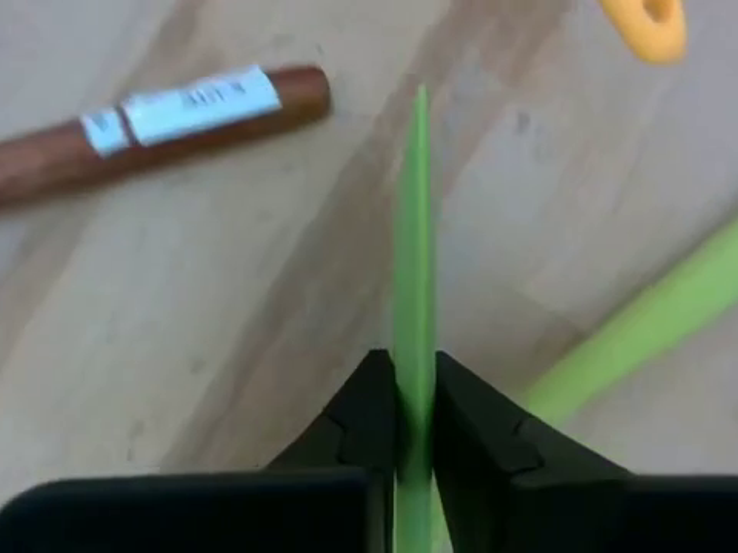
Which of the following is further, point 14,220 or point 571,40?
point 571,40

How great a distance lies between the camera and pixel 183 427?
0.336ft

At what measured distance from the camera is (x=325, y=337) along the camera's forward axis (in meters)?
0.109

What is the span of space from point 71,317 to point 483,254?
89 mm

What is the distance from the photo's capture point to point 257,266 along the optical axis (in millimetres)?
105

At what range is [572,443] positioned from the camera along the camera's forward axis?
66mm

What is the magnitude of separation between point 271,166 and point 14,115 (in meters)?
0.049

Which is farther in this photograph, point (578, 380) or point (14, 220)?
point (578, 380)

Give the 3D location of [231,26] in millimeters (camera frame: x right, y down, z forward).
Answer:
(-28, -51, 102)

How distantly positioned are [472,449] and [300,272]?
5.4 cm

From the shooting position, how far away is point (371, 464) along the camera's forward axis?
0.198 feet

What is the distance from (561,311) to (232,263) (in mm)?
79

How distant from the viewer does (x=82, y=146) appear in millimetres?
89

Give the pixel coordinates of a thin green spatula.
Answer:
(412,215)

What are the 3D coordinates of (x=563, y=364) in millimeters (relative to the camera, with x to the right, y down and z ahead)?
(45, 21, 116)

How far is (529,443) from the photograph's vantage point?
0.065m

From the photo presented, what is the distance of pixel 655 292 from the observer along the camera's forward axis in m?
0.122
